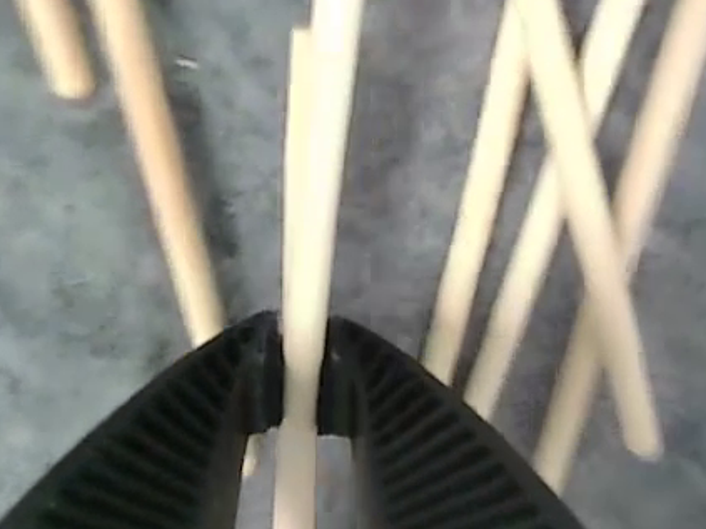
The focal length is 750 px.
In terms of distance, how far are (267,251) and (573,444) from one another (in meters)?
0.073

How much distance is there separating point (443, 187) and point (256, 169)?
0.031 m

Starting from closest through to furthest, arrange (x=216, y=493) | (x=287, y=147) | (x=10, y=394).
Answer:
(x=216, y=493) < (x=287, y=147) < (x=10, y=394)

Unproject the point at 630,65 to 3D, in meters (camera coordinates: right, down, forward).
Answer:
(0.043, -0.031, 0.116)

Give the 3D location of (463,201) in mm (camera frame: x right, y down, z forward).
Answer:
(18, -11, 124)

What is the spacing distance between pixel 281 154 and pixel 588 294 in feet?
0.187

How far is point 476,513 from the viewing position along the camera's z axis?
0.091 meters

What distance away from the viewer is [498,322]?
13.5cm

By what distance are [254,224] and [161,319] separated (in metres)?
0.025

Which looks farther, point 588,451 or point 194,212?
point 588,451

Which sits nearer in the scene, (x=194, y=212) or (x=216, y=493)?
(x=216, y=493)

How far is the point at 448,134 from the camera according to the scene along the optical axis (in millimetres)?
119

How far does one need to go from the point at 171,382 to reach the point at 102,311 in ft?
0.105

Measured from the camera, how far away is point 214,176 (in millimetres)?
120

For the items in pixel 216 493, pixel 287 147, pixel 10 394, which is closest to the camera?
pixel 216 493

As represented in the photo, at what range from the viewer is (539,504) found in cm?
9.1

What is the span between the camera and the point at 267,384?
11.7 cm

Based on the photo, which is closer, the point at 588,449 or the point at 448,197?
the point at 448,197

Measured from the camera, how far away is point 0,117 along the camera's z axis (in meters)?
0.114

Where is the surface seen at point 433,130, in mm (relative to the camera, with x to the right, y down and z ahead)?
(13, -21, 119)

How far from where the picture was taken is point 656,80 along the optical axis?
0.384ft

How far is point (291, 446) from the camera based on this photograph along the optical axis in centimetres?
12.7

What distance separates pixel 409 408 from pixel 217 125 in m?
0.052
